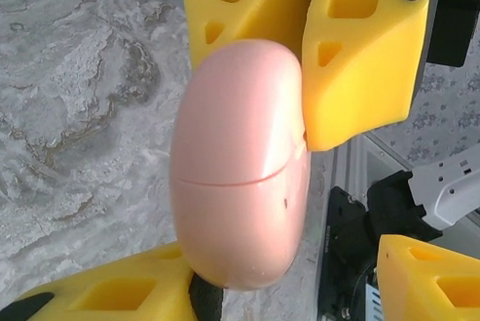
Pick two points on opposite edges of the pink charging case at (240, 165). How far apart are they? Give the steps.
True size ~ 4.3 cm
Endpoints: (240, 41), (240, 289)
Size in the image = 289 - 41 = 248 px
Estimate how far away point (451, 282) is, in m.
0.067
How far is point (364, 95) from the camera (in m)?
0.082
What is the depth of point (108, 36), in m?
0.482
